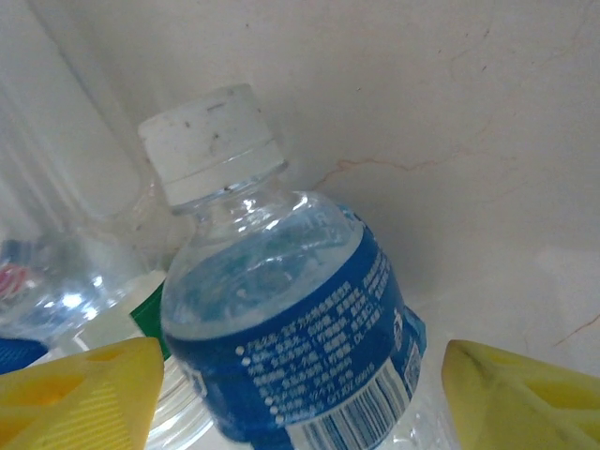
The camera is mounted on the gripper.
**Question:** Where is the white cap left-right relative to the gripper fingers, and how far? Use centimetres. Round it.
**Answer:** Left 2 cm

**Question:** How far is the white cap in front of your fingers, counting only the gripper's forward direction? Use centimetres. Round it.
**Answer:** 1 cm

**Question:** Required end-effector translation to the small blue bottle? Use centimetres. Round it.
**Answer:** Left 0 cm, then up 2 cm, then back 1 cm

